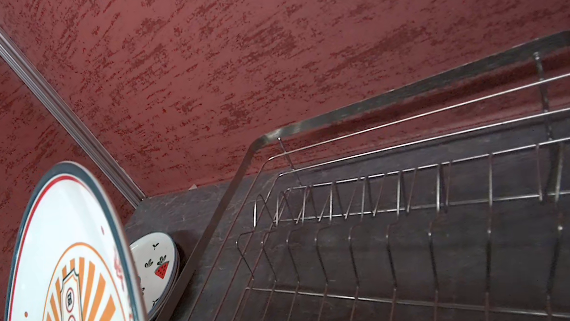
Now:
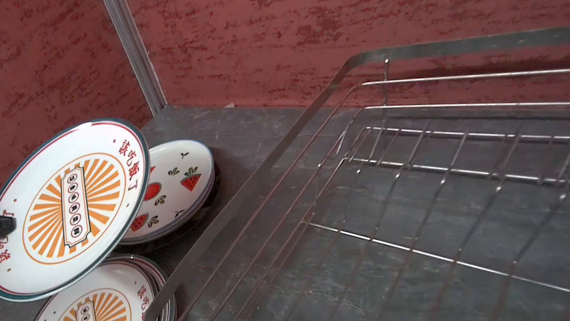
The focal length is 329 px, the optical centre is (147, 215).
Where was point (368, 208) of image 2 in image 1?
[301, 260]
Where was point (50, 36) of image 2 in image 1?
[31, 177]
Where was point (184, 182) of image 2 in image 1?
[157, 271]
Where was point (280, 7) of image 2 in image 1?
[200, 110]
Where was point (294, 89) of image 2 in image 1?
[236, 163]
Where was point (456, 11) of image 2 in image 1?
[322, 86]
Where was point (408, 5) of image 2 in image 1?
[288, 89]
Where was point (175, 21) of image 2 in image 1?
[128, 135]
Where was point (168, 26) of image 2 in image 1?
[124, 139]
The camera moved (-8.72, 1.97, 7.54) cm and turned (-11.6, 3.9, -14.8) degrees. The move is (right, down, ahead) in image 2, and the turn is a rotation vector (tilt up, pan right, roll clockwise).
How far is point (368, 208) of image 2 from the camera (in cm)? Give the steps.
Match in image 1: (301, 260)
Lens distortion: small
With the camera's turn undone = (301, 260) rotated by (11.6, -3.9, 14.8) degrees = (265, 227)
Disparity in x = 265 - 368 = -103 px
Pixels from centre = 265 - 147 = 118 px
Depth = (focal length · move right - pixels from centre · move ahead) / disparity = (329 · (-8.72) - 118 · 7.54) / (-103) = (-2868.88 - 889.72) / (-103) = -3758.6 / (-103) = 36.5 cm
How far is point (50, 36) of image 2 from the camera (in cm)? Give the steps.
Match in image 1: (31, 177)
Lens distortion: small, but non-square pixels can throw off triangulation
Estimated depth ≈ 68.8 cm
